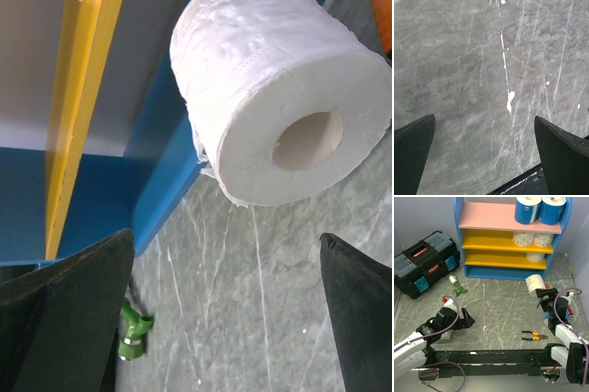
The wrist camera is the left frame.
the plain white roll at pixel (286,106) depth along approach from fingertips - 5.3 centimeters
